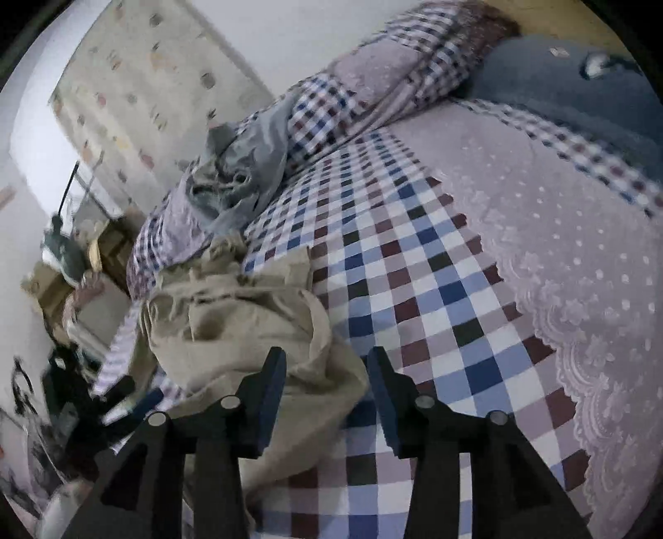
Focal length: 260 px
I'd like the distance from the camera to pixel 293,100.
a) 31.1 cm b) 63.2 cm c) 15.3 cm
-> b)
What depth would a depth sensor at the camera report for pixel 471,346?
a) 7.9 cm b) 11.9 cm c) 5.2 cm d) 18.0 cm
-> d)
Pixel 359,441 or pixel 336,345: which one is farther away from the camera?
a) pixel 359,441 b) pixel 336,345
-> b)
Camera-to-pixel 443,95 range?
a) 83.9 cm b) 55.8 cm
-> b)
Pixel 479,282 vs pixel 517,409: is the first one farther from the camera?
a) No b) Yes
-> b)
